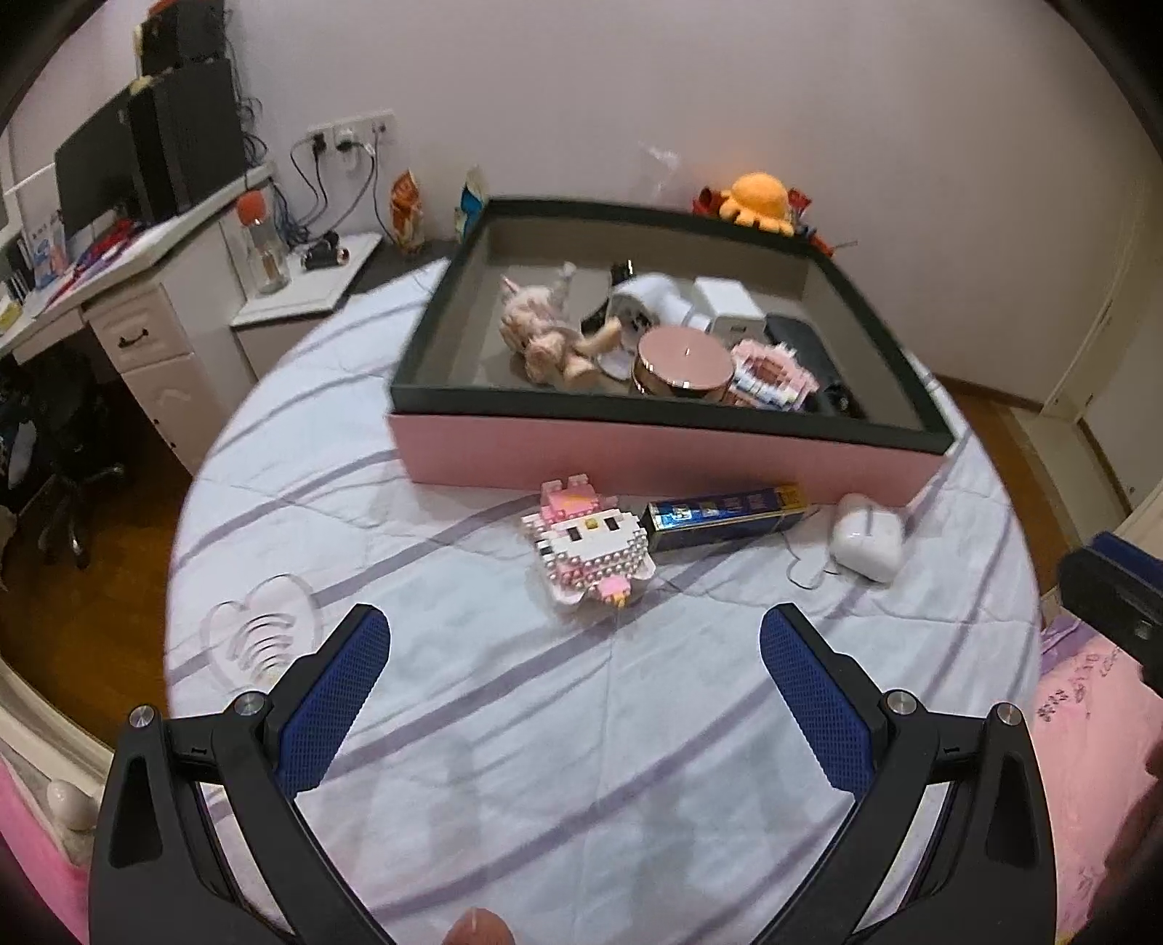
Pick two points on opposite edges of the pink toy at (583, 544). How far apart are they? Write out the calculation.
Actual span ≈ 4.1 cm
Endpoints: (542, 562), (638, 522)
Span in the image = √((638 - 542)² + (562 - 522)²) = 104 px
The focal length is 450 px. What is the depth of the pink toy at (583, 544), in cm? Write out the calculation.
Depth = focal length × actual span / span in the image = 450 × 4.1 / 104 = 17.7 cm
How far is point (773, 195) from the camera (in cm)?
81.8
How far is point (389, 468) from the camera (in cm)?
20.9
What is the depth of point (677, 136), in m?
0.85
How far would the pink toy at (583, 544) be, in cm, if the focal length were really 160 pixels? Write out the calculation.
Depth = focal length × actual span / span in the image = 160 × 4.1 / 104 = 6.3 cm
